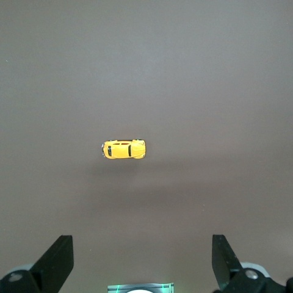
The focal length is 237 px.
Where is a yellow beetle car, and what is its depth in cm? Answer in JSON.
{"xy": [124, 149], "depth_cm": 58.4}
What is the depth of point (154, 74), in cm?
58.3
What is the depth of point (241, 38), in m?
0.572
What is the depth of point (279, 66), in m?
0.587
